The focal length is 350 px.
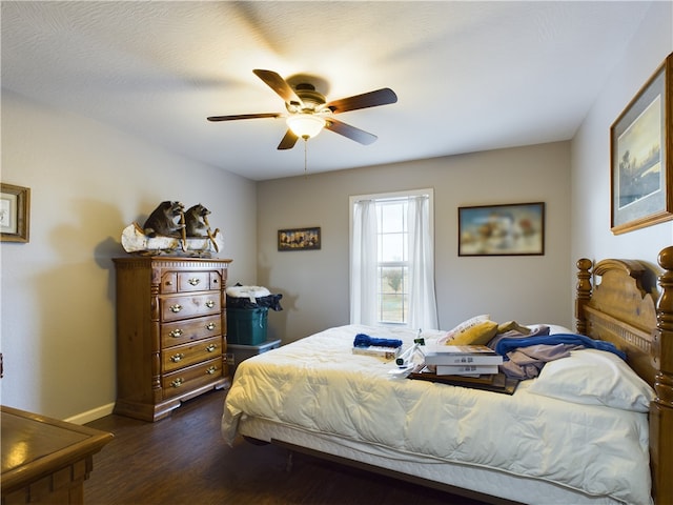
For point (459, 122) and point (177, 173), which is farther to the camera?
point (177, 173)

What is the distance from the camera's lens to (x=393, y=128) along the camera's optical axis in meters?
3.12

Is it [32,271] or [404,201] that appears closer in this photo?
[32,271]

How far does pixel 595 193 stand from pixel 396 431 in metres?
2.24

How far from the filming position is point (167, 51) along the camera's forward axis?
198cm

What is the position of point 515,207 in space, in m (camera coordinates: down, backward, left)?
(-0.45, -3.57, -1.82)

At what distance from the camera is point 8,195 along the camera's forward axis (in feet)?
7.77

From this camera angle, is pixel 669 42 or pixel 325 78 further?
pixel 325 78

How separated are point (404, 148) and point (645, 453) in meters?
2.99

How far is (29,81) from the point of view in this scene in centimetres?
231

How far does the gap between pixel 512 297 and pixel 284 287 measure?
9.03ft

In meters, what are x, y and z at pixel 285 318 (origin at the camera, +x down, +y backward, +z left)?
(0.88, -4.68, 0.68)

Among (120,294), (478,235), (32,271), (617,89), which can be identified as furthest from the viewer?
(478,235)

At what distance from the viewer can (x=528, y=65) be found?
2.13 meters

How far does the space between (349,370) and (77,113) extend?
2.90 m

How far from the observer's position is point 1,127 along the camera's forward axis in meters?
2.36

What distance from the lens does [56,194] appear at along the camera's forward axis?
2.68 meters

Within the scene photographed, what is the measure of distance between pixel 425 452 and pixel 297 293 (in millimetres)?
3156

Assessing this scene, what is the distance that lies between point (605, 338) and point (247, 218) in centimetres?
402

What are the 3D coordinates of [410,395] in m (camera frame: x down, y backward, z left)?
(0.71, -1.76, -0.37)

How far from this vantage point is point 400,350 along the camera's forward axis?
235 centimetres

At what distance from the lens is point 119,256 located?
10.3 ft

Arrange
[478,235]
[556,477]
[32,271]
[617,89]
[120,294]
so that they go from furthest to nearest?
1. [478,235]
2. [120,294]
3. [32,271]
4. [617,89]
5. [556,477]
